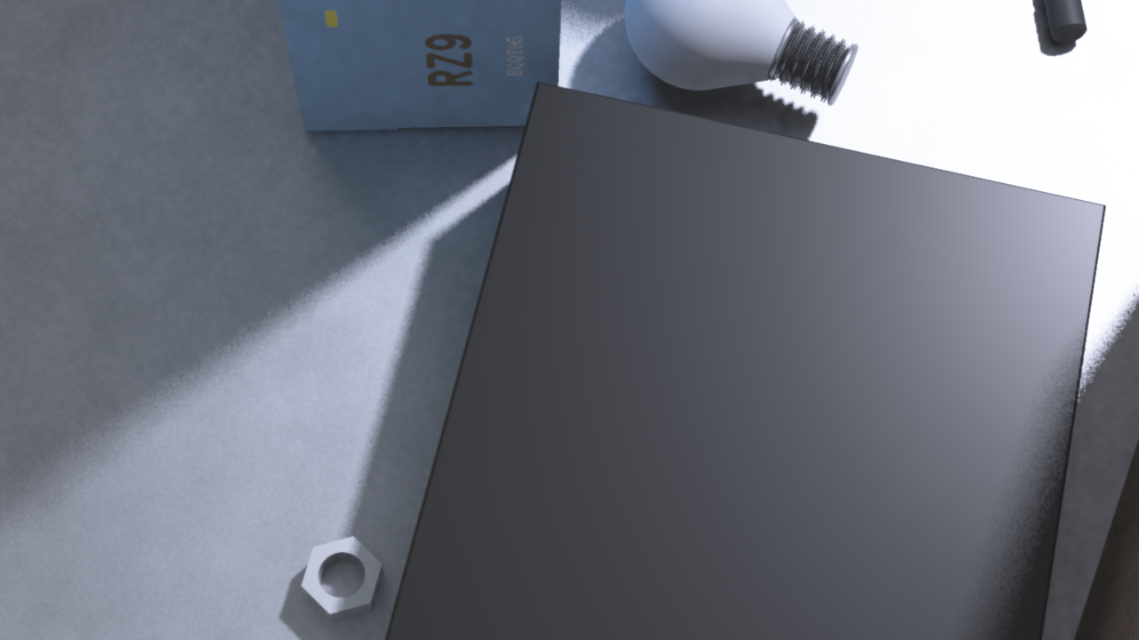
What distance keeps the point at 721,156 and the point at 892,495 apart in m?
0.09

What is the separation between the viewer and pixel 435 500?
0.44 meters

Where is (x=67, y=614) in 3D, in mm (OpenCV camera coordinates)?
(-113, 67, 470)

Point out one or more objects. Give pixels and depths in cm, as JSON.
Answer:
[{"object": "nut", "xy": [335, 556], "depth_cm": 47.1}]

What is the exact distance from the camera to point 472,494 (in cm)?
43.9

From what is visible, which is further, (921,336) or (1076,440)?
(1076,440)

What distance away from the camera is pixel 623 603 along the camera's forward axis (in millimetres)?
431

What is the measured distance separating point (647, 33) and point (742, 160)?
0.162ft

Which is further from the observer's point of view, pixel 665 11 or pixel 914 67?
pixel 914 67

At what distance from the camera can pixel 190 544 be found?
47.7cm

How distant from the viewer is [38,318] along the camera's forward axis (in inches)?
19.59

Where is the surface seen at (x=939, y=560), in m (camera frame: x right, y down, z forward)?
(0.077, 0.050, 0.436)

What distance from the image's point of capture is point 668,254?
18.15 inches

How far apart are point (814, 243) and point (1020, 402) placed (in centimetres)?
5.7

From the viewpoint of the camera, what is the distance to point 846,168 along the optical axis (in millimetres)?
470

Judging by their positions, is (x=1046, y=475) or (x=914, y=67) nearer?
(x=1046, y=475)

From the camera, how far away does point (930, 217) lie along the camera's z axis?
1.528 ft

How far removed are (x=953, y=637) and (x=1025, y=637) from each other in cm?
1.5
